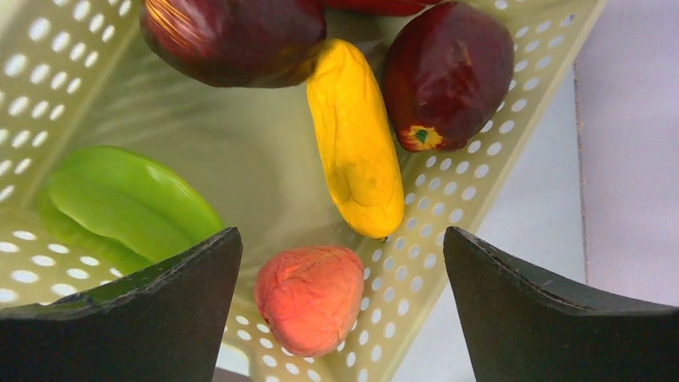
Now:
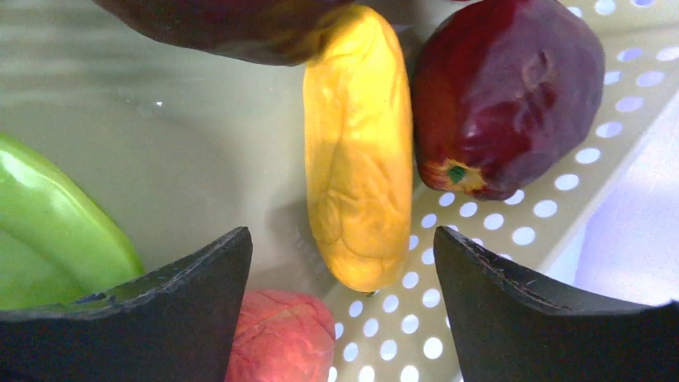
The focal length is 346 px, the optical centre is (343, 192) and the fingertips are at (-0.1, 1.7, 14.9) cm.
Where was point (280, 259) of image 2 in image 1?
[316, 223]
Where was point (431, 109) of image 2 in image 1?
[395, 95]
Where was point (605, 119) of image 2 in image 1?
[528, 76]
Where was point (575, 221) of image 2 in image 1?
[512, 152]
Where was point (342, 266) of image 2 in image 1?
[356, 217]
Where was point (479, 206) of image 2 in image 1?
[452, 160]
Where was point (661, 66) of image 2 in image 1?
[562, 30]
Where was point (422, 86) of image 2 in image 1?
[387, 80]
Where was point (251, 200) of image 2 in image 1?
[288, 180]
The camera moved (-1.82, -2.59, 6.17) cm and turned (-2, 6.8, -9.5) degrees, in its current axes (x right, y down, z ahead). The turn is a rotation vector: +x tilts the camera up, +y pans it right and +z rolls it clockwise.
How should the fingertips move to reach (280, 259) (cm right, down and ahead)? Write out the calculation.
Match in image 1: (316, 223)
Lens distortion: small
Corrected for the turn = (316, 223) rotated by (2, -6.8, 9.5) degrees = (271, 203)
Shift in y = 203 - 259 = -56 px
Pixels from centre = 203 - 192 = 11 px
Depth = (focal length * move down - pixels from centre * move ahead) / shift = (346 * (-2.59) - 11 * 6.17) / (-56) = (-896.14 - 67.87) / (-56) = -964.01 / (-56) = 17.2 cm
Right of the camera = (x - centre x) * depth / focal length = (280 - 343) * 17.2 / 346 = -3.1 cm
Down from the camera = (y - centre y) * depth / focal length = (259 - 192) * 17.2 / 346 = 3.3 cm
From the fingertips = (right, down, depth) - fingertips = (-3.1, 3.3, 17.2) - (-0.1, 1.7, 14.9) = (-3.0, 1.6, 2.3) cm
Between the fingers? no
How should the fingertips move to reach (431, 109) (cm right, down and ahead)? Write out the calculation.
Match in image 1: (395, 95)
Lens distortion: small
Corrected for the turn = (395, 95) rotated by (2, -6.8, 9.5) degrees = (370, 90)
Shift in x = 370 - 431 = -61 px
Pixels from centre = 370 - 343 = 27 px
Depth = (focal length * move right - pixels from centre * move ahead) / shift = (346 * (-1.82) - 27 * 6.17) / (-61) = (-629.72 - 166.59) / (-61) = -796.31 / (-61) = 13.1 cm
Right of the camera = (x - centre x) * depth / focal length = (431 - 343) * 13.1 / 346 = 3.3 cm
Down from the camera = (y - centre y) * depth / focal length = (109 - 192) * 13.1 / 346 = -3.1 cm
From the fingertips = (right, down, depth) - fingertips = (3.3, -3.1, 13.1) - (-0.1, 1.7, 14.9) = (3.4, -4.8, -1.8) cm
Between the fingers? no
